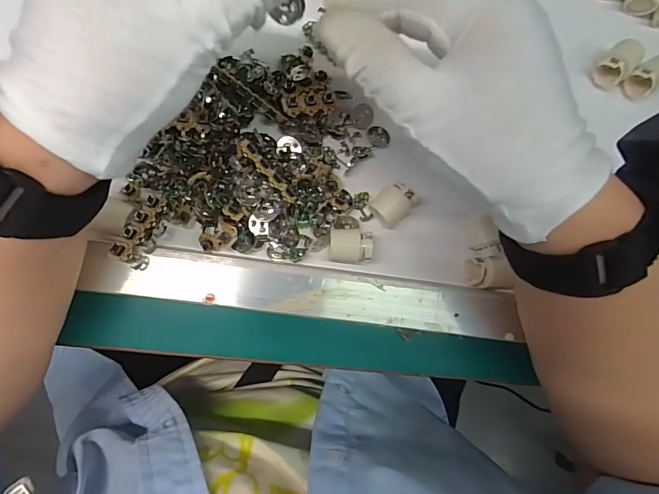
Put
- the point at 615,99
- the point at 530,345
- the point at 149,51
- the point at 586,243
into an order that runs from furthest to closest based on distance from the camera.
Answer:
the point at 615,99 > the point at 530,345 > the point at 586,243 > the point at 149,51

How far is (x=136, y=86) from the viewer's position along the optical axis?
0.422 ft

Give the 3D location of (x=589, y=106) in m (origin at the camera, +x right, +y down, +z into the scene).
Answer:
(0.187, -0.102, 0.312)

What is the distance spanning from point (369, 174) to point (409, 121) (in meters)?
0.102

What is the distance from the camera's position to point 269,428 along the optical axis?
0.279 metres

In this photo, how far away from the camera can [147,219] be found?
222 mm

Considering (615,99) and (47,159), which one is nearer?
(47,159)

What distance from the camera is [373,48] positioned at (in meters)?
0.165

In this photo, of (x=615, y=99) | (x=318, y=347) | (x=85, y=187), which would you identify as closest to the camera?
(x=85, y=187)

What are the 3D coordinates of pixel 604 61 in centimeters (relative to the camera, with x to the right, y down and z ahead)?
(18.1, -12.3, 28.6)

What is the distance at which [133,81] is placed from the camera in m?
0.128

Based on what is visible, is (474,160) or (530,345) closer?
(474,160)

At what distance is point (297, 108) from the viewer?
0.239 m

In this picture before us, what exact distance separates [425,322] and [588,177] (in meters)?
0.121

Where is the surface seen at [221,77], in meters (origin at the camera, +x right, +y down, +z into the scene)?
(-0.062, -0.098, 0.230)

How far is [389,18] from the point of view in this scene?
0.173 meters

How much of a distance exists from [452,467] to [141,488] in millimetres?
189

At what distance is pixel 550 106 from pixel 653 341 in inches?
5.68

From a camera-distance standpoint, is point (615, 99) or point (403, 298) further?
point (615, 99)

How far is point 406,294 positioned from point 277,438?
13.0 centimetres

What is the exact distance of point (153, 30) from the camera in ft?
0.407

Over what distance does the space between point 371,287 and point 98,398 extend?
11.52 inches

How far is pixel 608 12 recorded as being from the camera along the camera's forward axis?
30.9 centimetres
